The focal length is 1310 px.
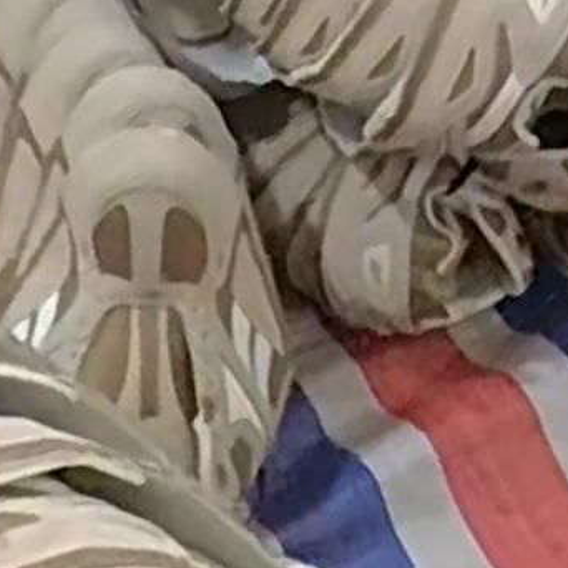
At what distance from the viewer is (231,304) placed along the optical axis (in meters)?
0.742

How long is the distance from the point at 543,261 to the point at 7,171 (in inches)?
14.44

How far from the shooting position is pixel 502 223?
0.842 m

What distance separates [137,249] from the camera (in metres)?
0.705

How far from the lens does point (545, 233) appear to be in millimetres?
909

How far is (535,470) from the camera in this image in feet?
2.728

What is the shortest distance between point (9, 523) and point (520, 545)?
471 millimetres

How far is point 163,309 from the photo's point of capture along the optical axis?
717mm

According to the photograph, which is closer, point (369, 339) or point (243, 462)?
point (243, 462)

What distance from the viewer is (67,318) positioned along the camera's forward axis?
72.8cm

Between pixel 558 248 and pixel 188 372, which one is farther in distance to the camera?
pixel 558 248

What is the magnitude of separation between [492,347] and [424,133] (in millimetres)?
224

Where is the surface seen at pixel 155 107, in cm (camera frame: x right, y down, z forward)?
(-7.3, -10.0, 73.8)

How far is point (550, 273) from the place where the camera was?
896mm

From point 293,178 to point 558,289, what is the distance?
0.660 ft

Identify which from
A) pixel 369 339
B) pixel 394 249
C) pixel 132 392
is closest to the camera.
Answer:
pixel 132 392

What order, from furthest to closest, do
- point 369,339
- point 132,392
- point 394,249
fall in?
1. point 369,339
2. point 394,249
3. point 132,392

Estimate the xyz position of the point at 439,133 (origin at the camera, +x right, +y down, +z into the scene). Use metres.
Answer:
(0.085, -0.082, 0.713)

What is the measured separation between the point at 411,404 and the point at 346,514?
8.9 centimetres

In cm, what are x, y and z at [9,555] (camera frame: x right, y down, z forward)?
(-8.5, 8.3, 40.3)

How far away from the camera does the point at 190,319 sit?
28.51 inches

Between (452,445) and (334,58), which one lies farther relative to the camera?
(452,445)
